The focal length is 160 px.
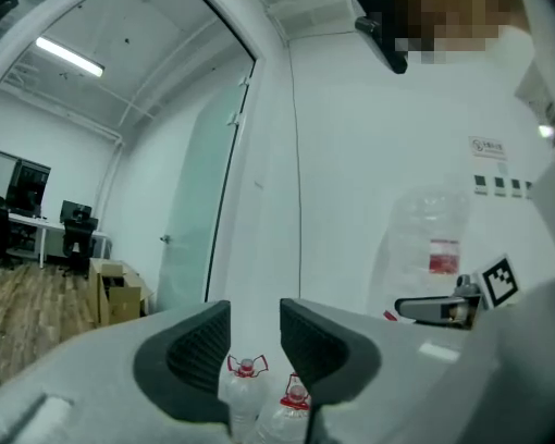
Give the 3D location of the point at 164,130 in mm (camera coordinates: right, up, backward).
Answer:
(-1643, 1394, -1920)

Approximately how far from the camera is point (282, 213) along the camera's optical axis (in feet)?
2.89

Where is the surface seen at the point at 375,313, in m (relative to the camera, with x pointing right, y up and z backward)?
(0.430, -0.390, -0.607)

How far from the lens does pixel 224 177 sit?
707mm

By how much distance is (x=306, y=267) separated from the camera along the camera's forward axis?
2.529ft

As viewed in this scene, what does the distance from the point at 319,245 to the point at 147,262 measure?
165.7cm

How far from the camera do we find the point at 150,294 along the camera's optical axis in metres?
0.94

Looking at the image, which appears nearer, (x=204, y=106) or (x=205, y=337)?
(x=205, y=337)

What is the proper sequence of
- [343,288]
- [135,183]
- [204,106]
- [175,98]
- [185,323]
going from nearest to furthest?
[185,323] < [343,288] < [204,106] < [135,183] < [175,98]

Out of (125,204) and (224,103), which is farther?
(125,204)

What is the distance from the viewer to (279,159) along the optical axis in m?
0.96

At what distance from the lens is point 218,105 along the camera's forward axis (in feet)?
3.54

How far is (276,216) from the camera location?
0.89m

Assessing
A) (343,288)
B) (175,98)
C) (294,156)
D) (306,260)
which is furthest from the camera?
(175,98)

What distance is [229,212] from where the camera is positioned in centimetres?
71.4

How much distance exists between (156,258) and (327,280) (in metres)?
1.49

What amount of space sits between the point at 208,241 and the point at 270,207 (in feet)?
1.29

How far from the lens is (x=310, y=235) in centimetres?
79.6

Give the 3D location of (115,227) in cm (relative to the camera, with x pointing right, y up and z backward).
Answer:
(-272.5, -10.1, -202.4)

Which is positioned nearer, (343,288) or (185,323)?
(185,323)

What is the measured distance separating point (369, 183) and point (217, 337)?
0.84 m

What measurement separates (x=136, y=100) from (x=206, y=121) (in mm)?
2425

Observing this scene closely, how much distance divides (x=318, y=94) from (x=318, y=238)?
3.180 feet
